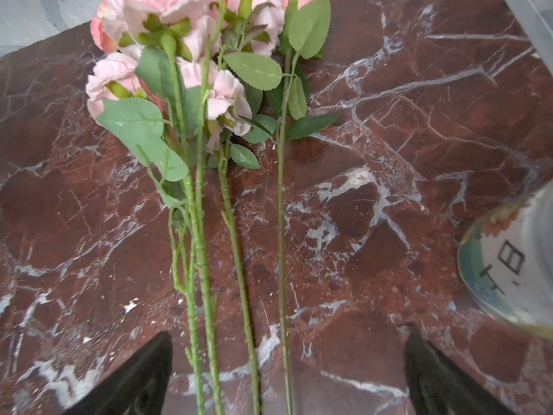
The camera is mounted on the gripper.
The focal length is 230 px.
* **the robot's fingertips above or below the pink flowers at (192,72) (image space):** Below.
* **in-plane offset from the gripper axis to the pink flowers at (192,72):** Left 76mm and up 96mm.
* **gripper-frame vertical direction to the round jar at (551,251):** Up.
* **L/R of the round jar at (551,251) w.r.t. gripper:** Right.
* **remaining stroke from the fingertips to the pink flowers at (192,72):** 144mm.
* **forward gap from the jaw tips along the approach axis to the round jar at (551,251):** 22mm.
